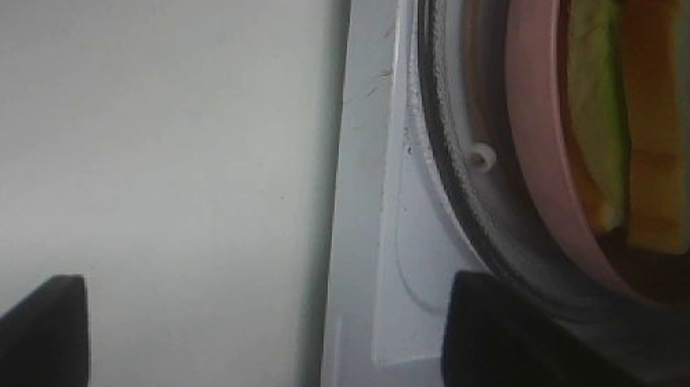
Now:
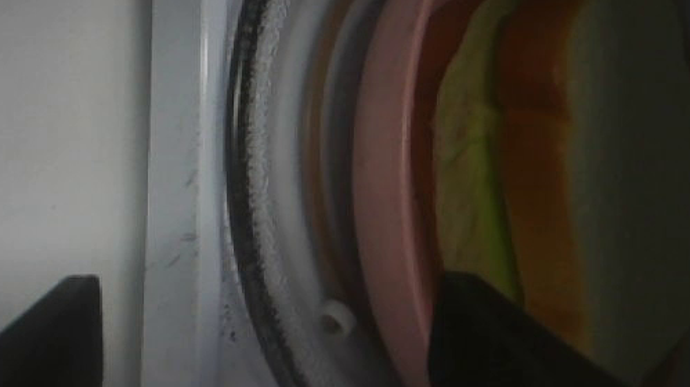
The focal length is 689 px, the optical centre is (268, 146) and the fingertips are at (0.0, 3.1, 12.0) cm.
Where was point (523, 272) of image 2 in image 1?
[631, 127]
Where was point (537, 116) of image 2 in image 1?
[654, 2]
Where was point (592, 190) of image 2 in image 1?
out of view
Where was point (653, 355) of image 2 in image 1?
out of view
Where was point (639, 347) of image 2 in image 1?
out of view
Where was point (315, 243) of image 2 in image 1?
[469, 101]
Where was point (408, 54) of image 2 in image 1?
out of view
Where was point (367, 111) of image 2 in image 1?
out of view
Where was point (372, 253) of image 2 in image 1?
[520, 96]
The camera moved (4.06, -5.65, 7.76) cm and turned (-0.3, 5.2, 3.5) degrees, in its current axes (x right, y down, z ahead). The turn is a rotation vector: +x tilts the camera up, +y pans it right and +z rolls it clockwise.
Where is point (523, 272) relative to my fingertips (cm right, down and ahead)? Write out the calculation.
Match in image 1: (631, 127)
Lens distortion: small
Corrected for the turn = (631, 127) rotated by (0.3, -5.2, -3.5) degrees = (553, 105)
Shift in y = 105 - 272 = -167 px
Pixels from centre = 105 - 146 = -41 px
Depth = (focal length · move down - pixels from centre · move ahead) / shift = (689 · (-5.65) - (-41) · 7.76) / (-167) = (-3892.85 - (-318.16)) / (-167) = -3574.69 / (-167) = 21.4 cm
Right of the camera = (x - centre x) · depth / focal length = (523 - 268) · 21.4 / 689 = 7.9 cm
Down from the camera = (y - centre y) · depth / focal length = (272 - 146) · 21.4 / 689 = 3.9 cm
Offset = (right, down, depth) - fingertips = (7.9, 3.9, 21.4) - (0.0, 3.1, 12.0) = (7.9, 0.8, 9.4) cm
Is that point where the fingertips would close? no
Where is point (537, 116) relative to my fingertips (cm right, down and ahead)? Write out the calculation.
Match in image 1: (654, 2)
Lens distortion: small
Corrected for the turn = (654, 2) rotated by (0.3, -5.2, -3.5) degrees = (567, -16)
Shift in y = -16 - 116 = -132 px
Pixels from centre = -16 - 146 = -162 px
Depth = (focal length · move down - pixels from centre · move ahead) / shift = (689 · (-5.65) - (-162) · 7.76) / (-132) = (-3892.85 - (-1257.12)) / (-132) = -2635.73 / (-132) = 20.0 cm
Right of the camera = (x - centre x) · depth / focal length = (537 - 268) · 20.0 / 689 = 7.8 cm
Down from the camera = (y - centre y) · depth / focal length = (116 - 146) · 20.0 / 689 = -0.9 cm
Offset = (right, down, depth) - fingertips = (7.8, -0.9, 20.0) - (0.0, 3.1, 12.0) = (7.8, -4.0, 8.0) cm
Is that point where the fingertips would close? no
